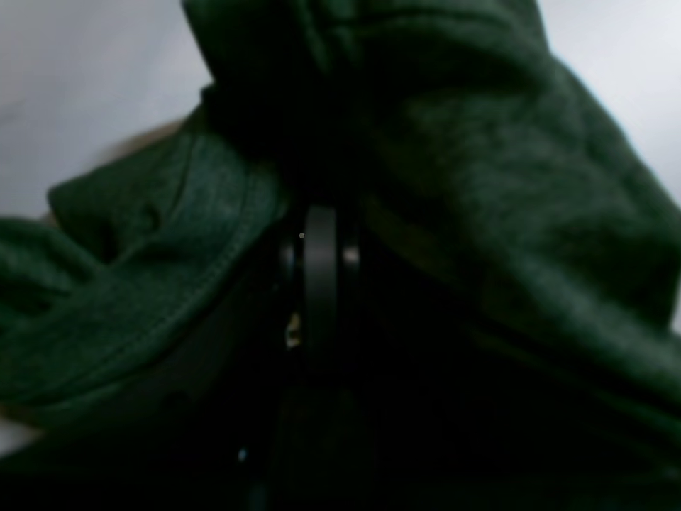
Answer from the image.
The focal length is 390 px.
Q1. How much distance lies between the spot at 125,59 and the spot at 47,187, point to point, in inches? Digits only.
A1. 2.1

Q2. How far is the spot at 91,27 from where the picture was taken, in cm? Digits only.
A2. 13.2

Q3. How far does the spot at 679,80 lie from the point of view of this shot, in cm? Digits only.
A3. 15.5

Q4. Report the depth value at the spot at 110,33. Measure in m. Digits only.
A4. 0.133

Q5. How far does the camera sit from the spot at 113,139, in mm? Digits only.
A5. 135

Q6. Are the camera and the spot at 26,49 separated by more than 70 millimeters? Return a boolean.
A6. True

